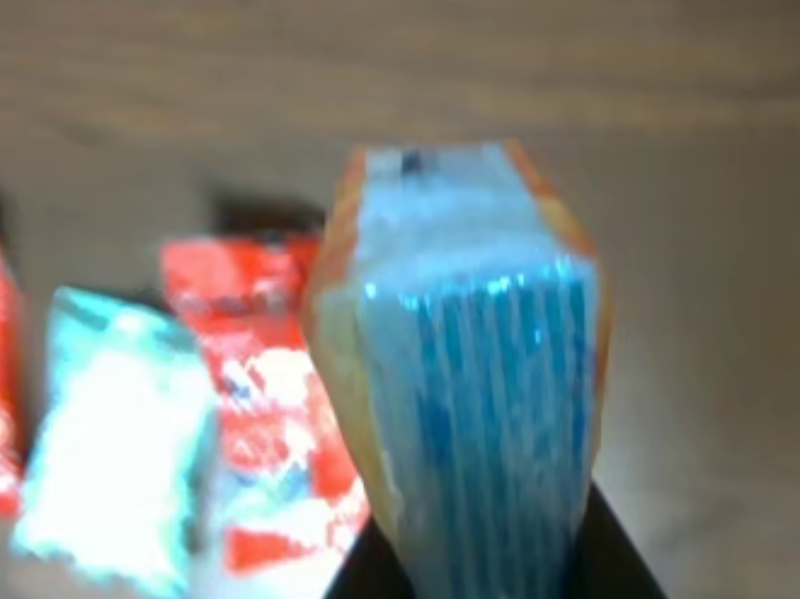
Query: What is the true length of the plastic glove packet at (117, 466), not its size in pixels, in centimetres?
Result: close to 13.3cm
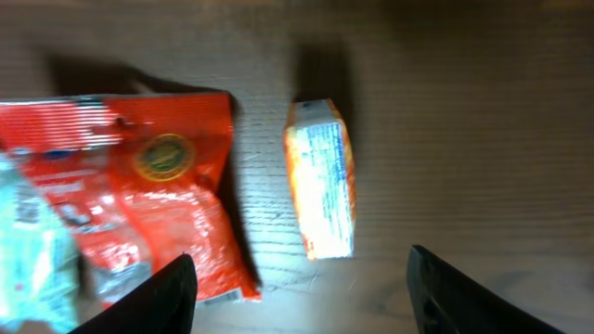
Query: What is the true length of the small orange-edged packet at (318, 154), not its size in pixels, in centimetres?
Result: close to 8.4cm
